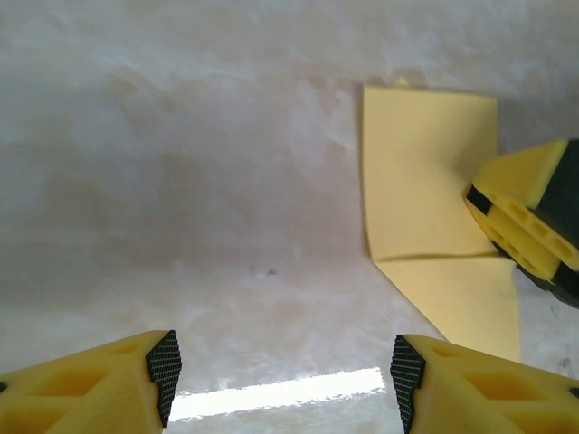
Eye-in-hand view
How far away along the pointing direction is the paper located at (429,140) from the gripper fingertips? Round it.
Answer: 5 inches
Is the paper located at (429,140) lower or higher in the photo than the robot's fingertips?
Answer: higher
